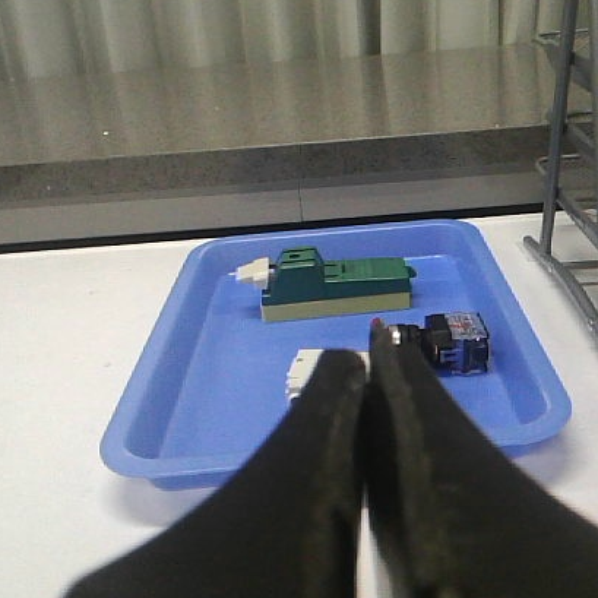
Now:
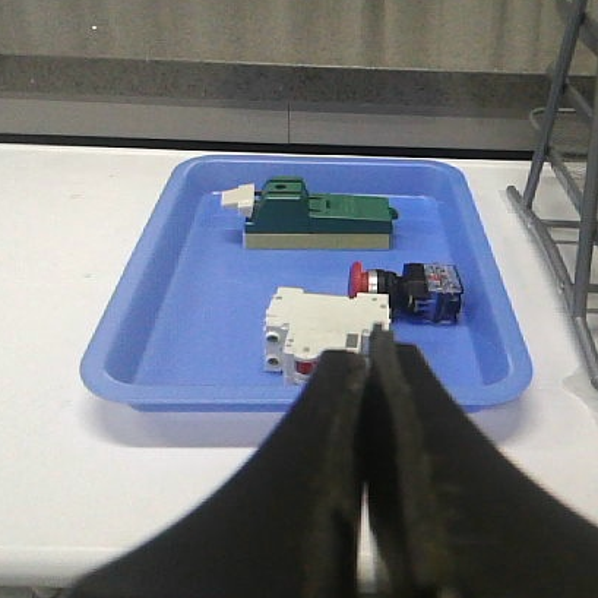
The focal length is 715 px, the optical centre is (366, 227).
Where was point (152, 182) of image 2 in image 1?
[168, 270]
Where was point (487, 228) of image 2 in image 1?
[508, 279]
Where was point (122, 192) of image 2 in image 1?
[139, 283]
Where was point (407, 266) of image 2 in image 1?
[428, 318]
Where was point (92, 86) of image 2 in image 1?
[106, 186]
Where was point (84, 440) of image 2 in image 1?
[108, 525]
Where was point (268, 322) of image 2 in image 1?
[290, 384]
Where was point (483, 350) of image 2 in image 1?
[517, 393]
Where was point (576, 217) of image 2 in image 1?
[597, 254]
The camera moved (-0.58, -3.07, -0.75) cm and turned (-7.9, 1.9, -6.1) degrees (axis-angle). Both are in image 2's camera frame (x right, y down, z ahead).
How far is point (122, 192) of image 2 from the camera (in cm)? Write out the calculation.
Same point in image 1: (139, 283)
Lens distortion: small
Corrected for the turn = (139, 283) rotated by (7.9, -1.9, 6.1) degrees = (113, 158)
Disparity in y = 158 - 192 = -34 px
Pixels from centre = 158 - 227 = -69 px
Depth = (focal length · move down - pixels from centre · move ahead) / disparity = (715 · (-3.07) - (-69) · (-0.75)) / (-34) = (-2195.05 - 51.75) / (-34) = -2246.8 / (-34) = 66.1 cm
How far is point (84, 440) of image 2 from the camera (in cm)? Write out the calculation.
Same point in image 1: (108, 525)
Lens distortion: small
Corrected for the turn = (108, 525) rotated by (7.9, -1.9, 6.1) degrees = (68, 389)
Disparity in y = 389 - 440 = -51 px
Pixels from centre = 389 - 227 = 162 px
Depth = (focal length · move down - pixels from centre · move ahead) / disparity = (715 · (-3.07) - 162 · (-0.75)) / (-51) = (-2195.05 - (-121.5)) / (-51) = -2073.55 / (-51) = 40.7 cm
